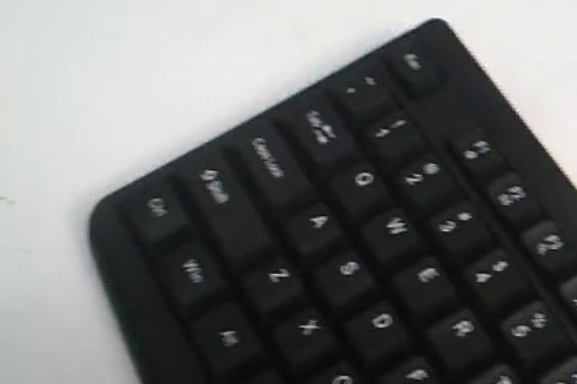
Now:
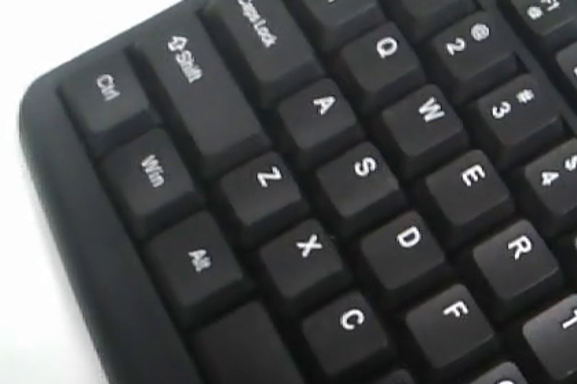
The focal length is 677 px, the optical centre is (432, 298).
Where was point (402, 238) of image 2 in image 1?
[377, 322]
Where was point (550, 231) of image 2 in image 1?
[484, 317]
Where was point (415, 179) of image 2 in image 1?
[386, 277]
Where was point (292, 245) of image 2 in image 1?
[297, 327]
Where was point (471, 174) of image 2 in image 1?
[426, 274]
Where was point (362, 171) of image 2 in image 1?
[347, 271]
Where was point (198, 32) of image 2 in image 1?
[224, 166]
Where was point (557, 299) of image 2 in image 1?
[489, 367]
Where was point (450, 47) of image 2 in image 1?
[410, 179]
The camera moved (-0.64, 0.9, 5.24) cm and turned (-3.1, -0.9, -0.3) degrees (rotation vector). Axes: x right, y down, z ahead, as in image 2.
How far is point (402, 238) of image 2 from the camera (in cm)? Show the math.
Match in image 1: (377, 322)
Lens distortion: small
Corrected for the turn = (377, 322) rotated by (3.1, 0.9, 0.3) degrees = (388, 285)
Shift in y = 285 − 238 = 47 px
Pixels from centre = 285 − 298 = -13 px
Depth = (focal length × move down − pixels from centre × move ahead) / shift = (677 × 0.9 − (-13) × 5.24) / 47 = (609.3 − (-68.12)) / 47 = 677.42 / 47 = 14.4 cm
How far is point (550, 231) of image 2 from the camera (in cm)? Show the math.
Match in image 1: (484, 317)
Lens distortion: small
Corrected for the turn = (484, 317) rotated by (3.1, 0.9, 0.3) degrees = (495, 281)
Shift in x = 495 − 550 = -55 px
Pixels from centre = 495 − 432 = 63 px
Depth = (focal length × move right − pixels from centre × move ahead) / shift = (677 × (-0.64) − 63 × 5.24) / (-55) = (-433.28 − 330.12) / (-55) = -763.4 / (-55) = 13.9 cm
